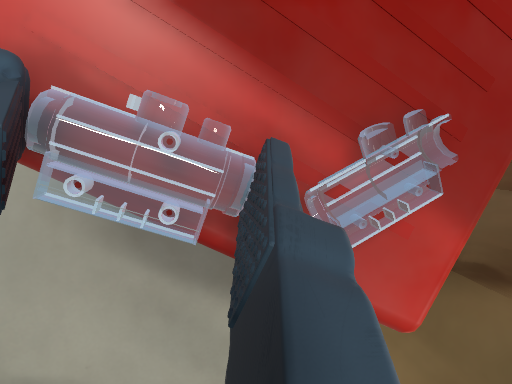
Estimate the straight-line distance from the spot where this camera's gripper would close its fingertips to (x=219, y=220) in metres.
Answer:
0.033

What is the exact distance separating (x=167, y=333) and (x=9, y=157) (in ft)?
2.010

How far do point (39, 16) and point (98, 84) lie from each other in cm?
3.1

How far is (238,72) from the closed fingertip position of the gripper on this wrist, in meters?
0.045

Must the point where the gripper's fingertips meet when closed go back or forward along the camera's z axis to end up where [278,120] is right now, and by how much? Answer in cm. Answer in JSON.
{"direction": "forward", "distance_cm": 1.8}

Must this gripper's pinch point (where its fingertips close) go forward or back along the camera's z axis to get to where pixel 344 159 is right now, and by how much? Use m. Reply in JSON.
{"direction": "forward", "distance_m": 0.030}

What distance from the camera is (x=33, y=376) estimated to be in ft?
1.941

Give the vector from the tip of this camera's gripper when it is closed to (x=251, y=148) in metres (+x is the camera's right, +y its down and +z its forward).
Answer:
(0.000, -0.011, 0.017)

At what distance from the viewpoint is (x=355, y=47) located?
166 millimetres

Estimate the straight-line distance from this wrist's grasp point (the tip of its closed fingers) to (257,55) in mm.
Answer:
53

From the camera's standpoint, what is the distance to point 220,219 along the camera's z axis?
16.4 cm

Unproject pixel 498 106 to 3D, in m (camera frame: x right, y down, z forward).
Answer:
(0.133, -0.047, 0.192)

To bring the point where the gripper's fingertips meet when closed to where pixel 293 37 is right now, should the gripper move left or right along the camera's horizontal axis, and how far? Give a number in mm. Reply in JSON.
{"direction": "right", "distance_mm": 19}

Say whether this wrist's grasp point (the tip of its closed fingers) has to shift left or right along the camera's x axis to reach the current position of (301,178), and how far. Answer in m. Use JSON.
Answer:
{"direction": "right", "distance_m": 0.024}

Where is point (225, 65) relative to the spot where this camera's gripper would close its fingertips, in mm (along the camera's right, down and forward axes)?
(-11, -46, 9)

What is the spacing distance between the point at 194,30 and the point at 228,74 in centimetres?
2.2

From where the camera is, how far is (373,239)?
0.186m

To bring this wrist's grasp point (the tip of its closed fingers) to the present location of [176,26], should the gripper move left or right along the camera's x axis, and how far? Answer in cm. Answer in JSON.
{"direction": "left", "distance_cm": 3.1}

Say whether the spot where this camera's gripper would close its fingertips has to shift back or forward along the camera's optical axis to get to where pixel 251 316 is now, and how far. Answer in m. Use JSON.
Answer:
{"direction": "back", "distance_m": 0.066}

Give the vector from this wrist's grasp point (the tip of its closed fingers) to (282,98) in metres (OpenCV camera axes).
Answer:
(0.014, -0.034, 0.017)
